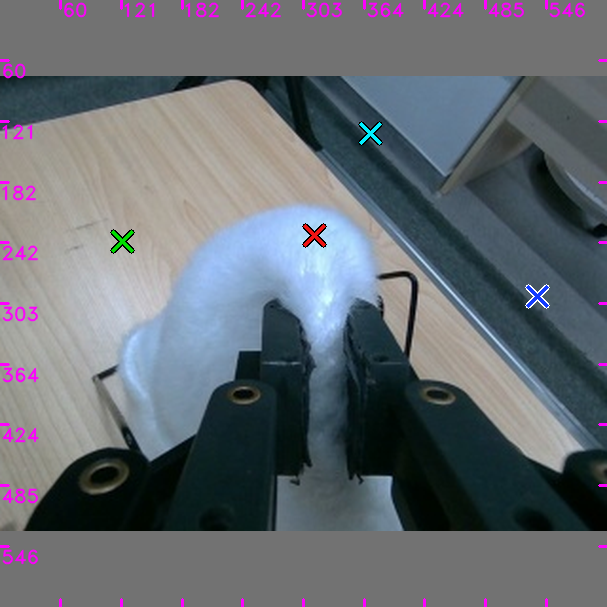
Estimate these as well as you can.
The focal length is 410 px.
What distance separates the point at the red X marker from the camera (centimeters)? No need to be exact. 13 cm
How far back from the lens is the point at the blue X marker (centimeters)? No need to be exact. 136 cm
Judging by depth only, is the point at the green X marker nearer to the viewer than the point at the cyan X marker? yes
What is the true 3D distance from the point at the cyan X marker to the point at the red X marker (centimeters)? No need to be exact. 152 cm
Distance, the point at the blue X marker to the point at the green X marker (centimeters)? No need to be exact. 135 cm
